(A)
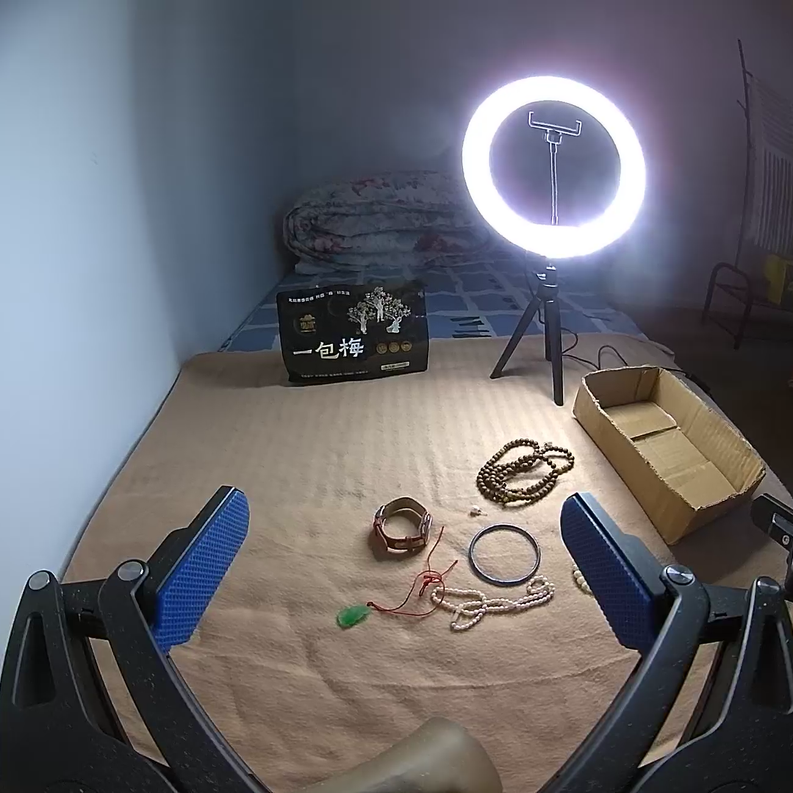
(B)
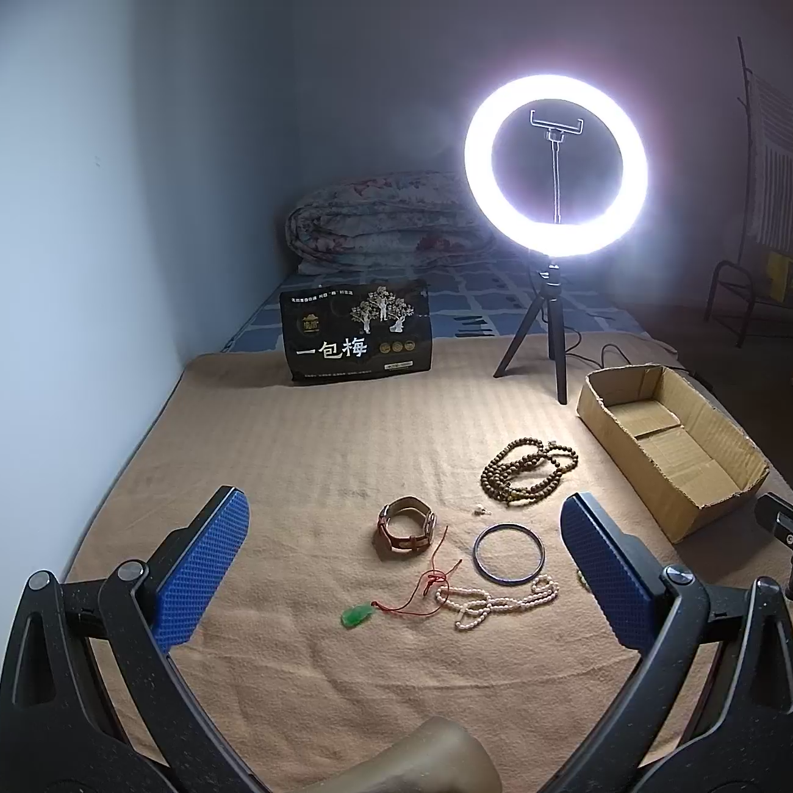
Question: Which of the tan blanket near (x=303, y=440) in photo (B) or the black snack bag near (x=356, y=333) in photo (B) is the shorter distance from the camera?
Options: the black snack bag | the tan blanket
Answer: the tan blanket

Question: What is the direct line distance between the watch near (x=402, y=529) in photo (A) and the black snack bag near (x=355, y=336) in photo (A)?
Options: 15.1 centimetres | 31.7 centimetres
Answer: 31.7 centimetres

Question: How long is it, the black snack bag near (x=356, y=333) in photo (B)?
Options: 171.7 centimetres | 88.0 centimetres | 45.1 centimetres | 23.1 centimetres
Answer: 23.1 centimetres

